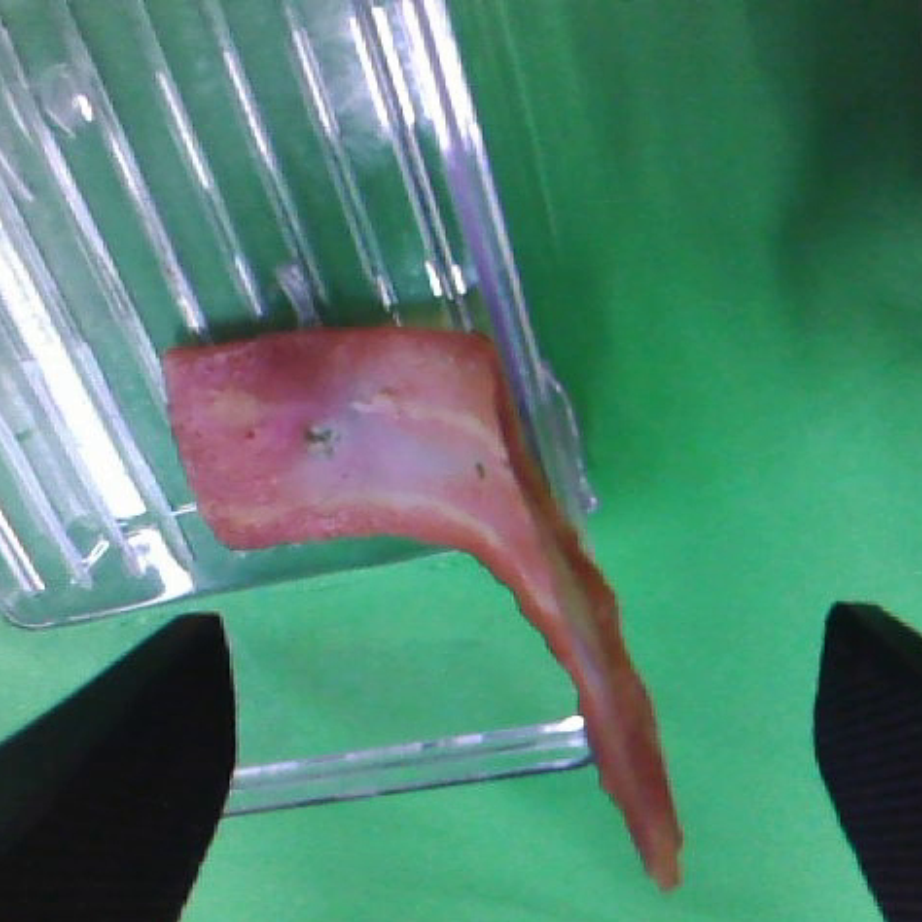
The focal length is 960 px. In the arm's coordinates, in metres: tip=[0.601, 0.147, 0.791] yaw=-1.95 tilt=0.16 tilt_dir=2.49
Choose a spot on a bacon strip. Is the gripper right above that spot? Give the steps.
Bacon strip: pixel (327, 432)
Going straight down, the gripper lands at: (527, 519)
Offset right in the image ≈ -0.036 m
Offset up in the image ≈ 0.003 m
Image right, in the arm's axes = (cos(yaw), sin(yaw)) = (cos(-1.95), sin(-1.95)) = (-0.370, -0.929)
Image up, in the arm's axes = (-sin(yaw), cos(yaw)) = (0.929, -0.370)
Move = offset right × image right + offset up × image up = -0.036 × (-0.370, -0.929) + 0.003 × (0.929, -0.370) = (0.016, 0.032) m
New position = tip + move = (0.601, 0.147) + (0.016, 0.032) = (0.617, 0.179) m
Length of the move = √(0.016² + 0.032²) = 0.036 m
Lined up (within 0.02 m)? 0.036 ≥ 0.02, so no
